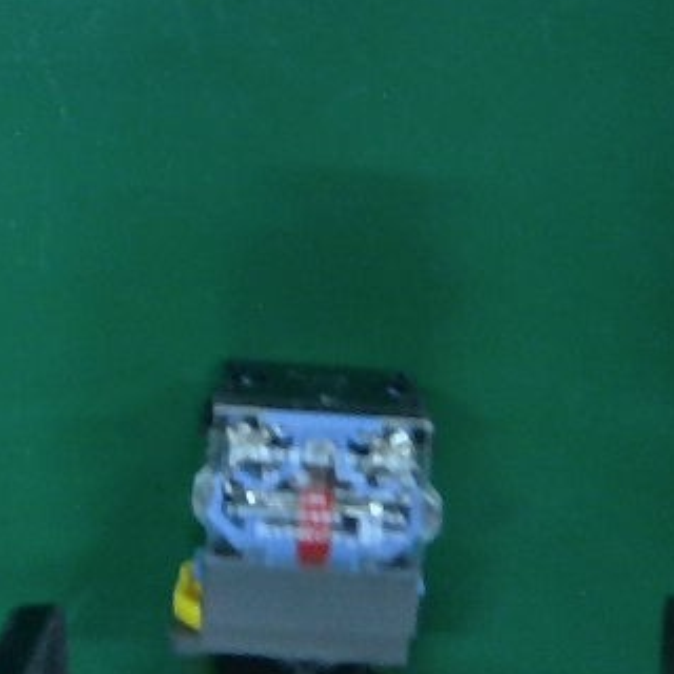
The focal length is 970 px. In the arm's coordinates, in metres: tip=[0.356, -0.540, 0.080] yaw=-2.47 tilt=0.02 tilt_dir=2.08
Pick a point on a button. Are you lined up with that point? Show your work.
Button: pixel (312, 531)
Going straight down, the gripper lands at: (360, 629)
Error right in the image ≈ -0.008 m
Error up in the image ≈ 0.022 m
Image right, in the arm's axes = (cos(yaw), sin(yaw)) = (cos(-2.47), sin(-2.47)) = (-0.783, -0.622)
Image up, in the arm's axes = (-sin(yaw), cos(yaw)) = (0.622, -0.783)
Move = error right * image right + error up * image up = -0.008 * (-0.783, -0.622) + 0.022 * (0.622, -0.783) = (0.020, -0.012) m
Target = tip + move = (0.356, -0.540) + (0.020, -0.012) = (0.376, -0.552) m
Distance to move = sqrt(0.020^2 + (-0.012)^2) = 0.023 m
Lined up (within 0.02 m)? 0.023 >= 0.02, so no
